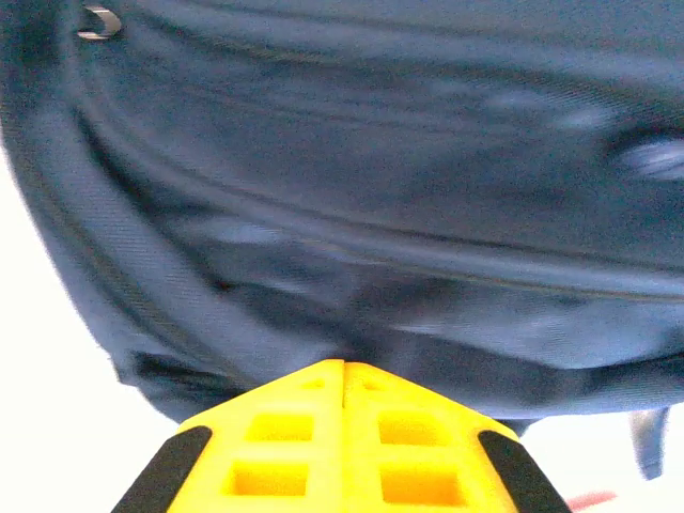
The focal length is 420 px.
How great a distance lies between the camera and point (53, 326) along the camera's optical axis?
18.0 centimetres

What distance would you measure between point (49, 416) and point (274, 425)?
15.6 centimetres

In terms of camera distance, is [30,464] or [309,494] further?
[30,464]

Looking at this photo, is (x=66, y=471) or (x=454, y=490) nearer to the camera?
(x=454, y=490)

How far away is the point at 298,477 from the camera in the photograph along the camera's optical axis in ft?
0.194

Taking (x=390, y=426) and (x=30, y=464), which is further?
(x=30, y=464)

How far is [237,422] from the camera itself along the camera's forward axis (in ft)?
0.218

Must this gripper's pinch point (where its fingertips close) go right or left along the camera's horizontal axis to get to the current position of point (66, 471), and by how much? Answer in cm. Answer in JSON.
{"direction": "left", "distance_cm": 11.6}

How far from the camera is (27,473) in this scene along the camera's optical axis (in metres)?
0.170

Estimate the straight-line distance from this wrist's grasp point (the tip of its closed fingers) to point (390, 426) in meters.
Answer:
0.024

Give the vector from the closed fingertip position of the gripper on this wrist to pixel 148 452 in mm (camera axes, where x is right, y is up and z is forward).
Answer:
(-86, -58, 88)

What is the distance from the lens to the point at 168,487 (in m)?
0.052

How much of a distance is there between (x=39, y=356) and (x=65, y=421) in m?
0.030

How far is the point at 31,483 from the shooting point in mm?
170

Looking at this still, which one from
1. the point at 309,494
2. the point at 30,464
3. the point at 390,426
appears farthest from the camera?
the point at 30,464

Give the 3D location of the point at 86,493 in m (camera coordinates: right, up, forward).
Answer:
(-0.107, -0.101, 0.175)

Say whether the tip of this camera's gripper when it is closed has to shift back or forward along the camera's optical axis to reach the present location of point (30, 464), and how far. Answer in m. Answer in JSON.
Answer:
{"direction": "forward", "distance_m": 0.076}

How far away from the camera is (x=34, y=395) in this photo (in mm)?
175

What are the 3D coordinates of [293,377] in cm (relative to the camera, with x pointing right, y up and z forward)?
(-0.9, -2.4, 8.2)

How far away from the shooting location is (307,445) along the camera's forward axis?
2.39 inches

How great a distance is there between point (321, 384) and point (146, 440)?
143 millimetres

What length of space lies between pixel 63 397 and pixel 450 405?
0.581 feet

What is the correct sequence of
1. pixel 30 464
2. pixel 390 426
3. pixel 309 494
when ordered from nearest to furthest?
pixel 309 494
pixel 390 426
pixel 30 464

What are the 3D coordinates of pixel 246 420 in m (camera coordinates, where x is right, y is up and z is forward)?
(-0.015, -0.027, 0.068)

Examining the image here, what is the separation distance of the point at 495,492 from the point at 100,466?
0.186 m

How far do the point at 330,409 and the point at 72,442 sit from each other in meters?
0.164

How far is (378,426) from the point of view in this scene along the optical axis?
70mm
